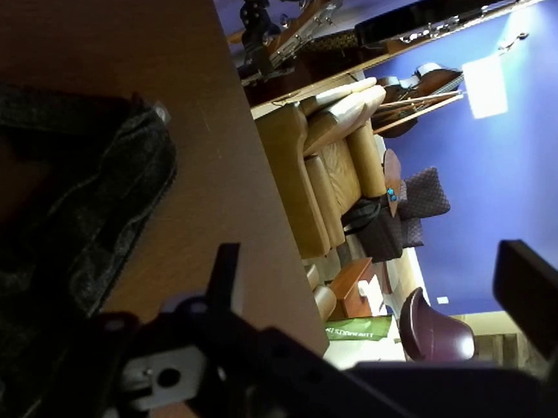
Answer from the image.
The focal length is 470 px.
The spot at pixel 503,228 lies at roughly 3.56 meters from the camera.
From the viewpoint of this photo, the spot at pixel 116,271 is 0.21 meters away.
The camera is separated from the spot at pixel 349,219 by 2.95 meters.
